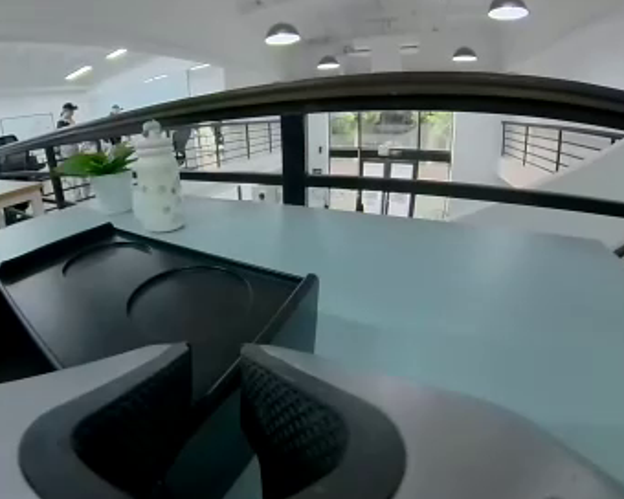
Point to a curved black railing, then give the depth in centimeters.
Answer: x=452, y=96, 54 cm
